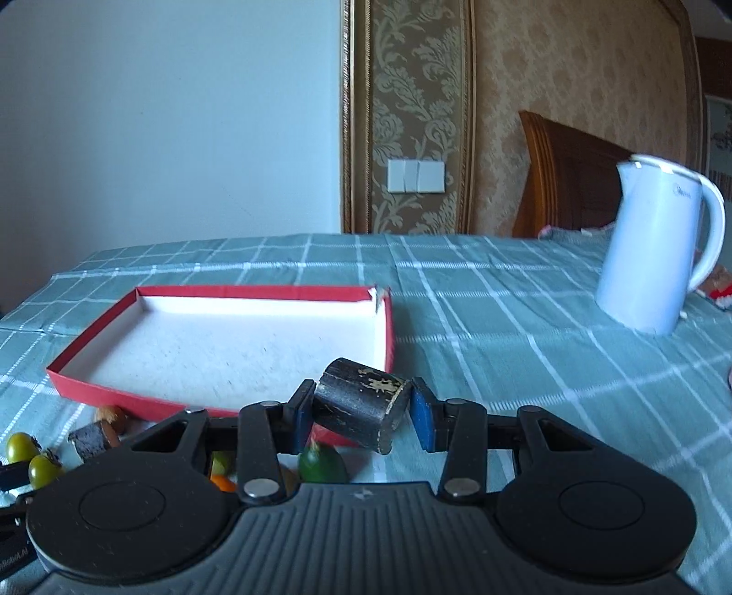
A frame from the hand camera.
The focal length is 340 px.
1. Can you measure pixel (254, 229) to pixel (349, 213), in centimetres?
26.5 cm
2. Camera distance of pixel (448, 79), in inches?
30.9 in
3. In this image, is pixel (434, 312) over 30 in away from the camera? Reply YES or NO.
NO
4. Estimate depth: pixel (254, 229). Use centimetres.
89.0 cm
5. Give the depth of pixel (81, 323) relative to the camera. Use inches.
13.9 in
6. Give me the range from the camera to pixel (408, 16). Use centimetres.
67.1 cm
